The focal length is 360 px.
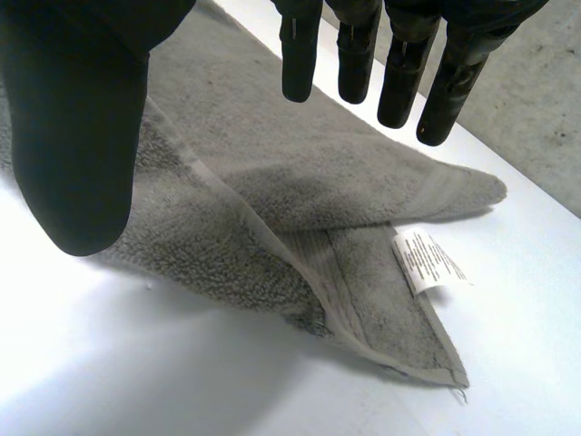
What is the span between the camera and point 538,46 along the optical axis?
534 millimetres

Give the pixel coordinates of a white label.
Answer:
[427, 262]

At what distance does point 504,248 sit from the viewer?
0.435 m

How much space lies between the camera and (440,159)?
515 mm

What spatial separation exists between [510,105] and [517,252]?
0.273 meters

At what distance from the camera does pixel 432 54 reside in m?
0.635

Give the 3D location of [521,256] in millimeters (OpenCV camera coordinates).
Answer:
(288, 51, 436)

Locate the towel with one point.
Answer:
(300, 163)

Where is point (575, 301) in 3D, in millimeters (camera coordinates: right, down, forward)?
(337, 101, 414)

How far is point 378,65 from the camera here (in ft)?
2.234

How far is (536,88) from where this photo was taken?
54.9 cm

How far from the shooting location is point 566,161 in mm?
544

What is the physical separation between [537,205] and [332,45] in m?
0.433

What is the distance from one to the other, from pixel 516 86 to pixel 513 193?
178 mm

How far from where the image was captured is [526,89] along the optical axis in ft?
1.827
